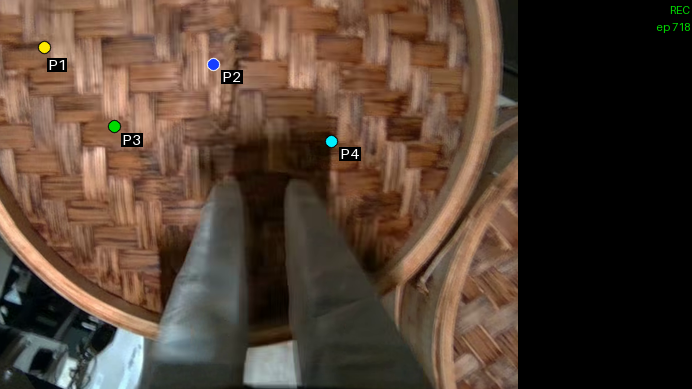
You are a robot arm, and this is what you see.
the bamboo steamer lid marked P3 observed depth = 18.8 centimetres
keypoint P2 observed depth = 18.7 centimetres
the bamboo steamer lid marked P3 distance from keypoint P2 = 5.7 centimetres
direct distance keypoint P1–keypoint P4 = 14.7 centimetres
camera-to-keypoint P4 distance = 20.0 centimetres
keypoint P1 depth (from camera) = 18.1 centimetres
